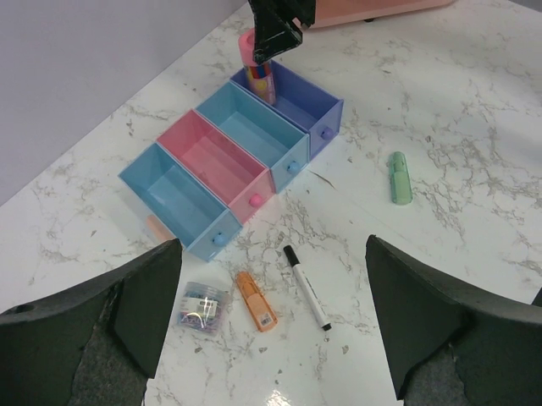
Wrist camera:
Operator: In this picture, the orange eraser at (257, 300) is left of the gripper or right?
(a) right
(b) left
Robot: b
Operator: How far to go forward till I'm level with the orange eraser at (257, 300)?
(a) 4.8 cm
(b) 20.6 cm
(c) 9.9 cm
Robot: c
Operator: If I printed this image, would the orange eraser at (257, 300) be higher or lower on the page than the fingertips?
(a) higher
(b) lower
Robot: b
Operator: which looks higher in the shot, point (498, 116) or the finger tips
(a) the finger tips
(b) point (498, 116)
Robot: b
